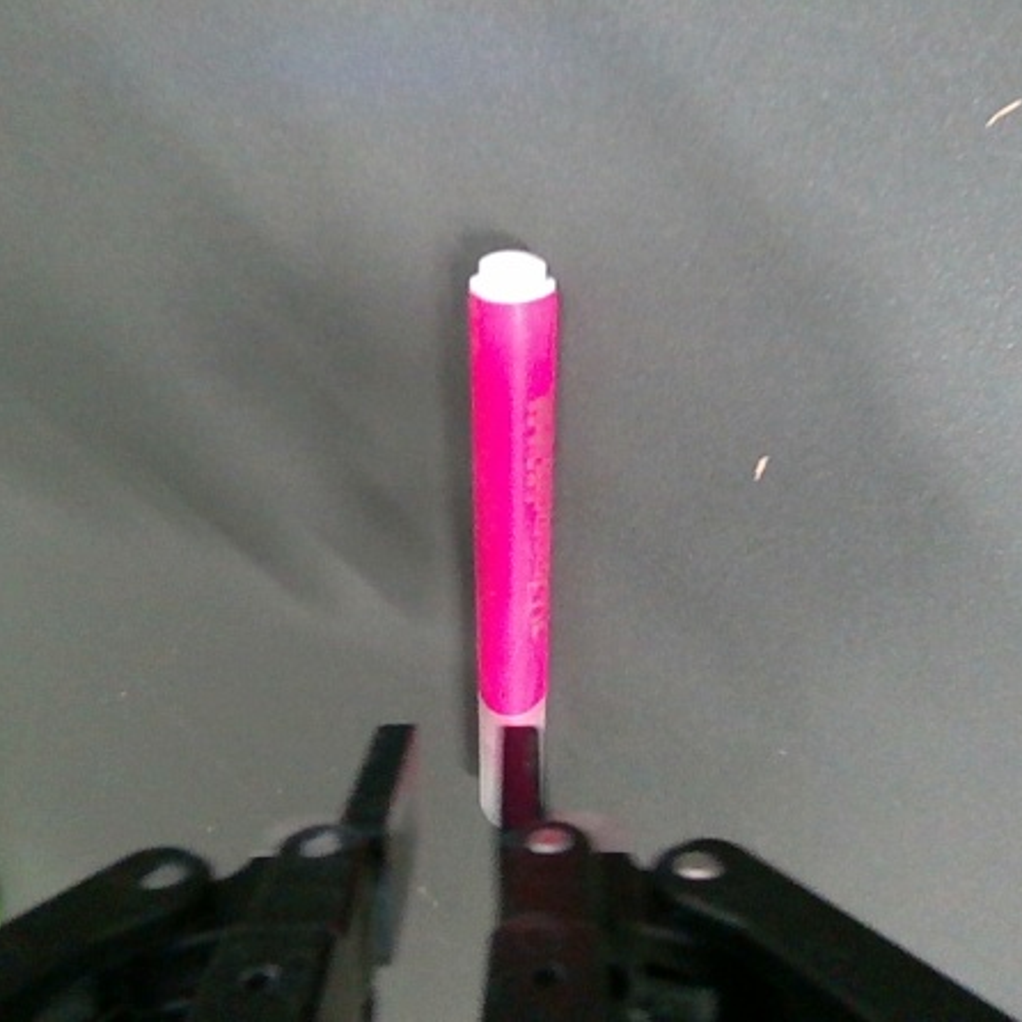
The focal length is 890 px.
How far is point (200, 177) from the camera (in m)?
0.160
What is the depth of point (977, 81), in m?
0.140
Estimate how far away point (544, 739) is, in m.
0.211
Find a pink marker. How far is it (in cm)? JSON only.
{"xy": [512, 289], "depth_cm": 15.2}
